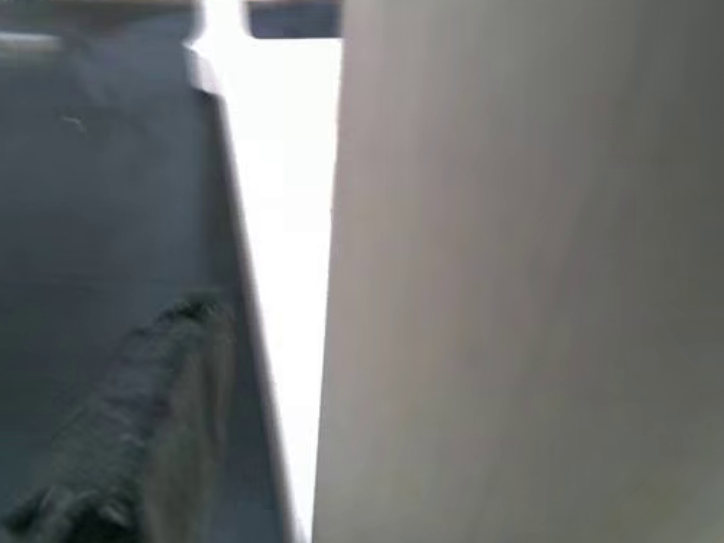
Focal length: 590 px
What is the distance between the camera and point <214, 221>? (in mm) 356 millimeters
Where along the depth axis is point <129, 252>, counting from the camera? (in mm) 325 millimeters
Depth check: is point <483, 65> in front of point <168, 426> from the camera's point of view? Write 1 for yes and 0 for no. 1
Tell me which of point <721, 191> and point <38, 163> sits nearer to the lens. Point <721, 191>
